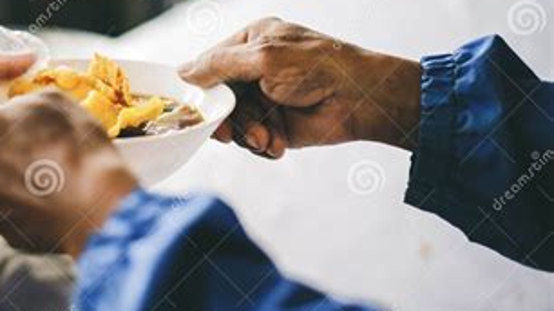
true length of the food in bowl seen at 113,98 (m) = 0.120
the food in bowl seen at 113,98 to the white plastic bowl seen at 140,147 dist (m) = 0.056
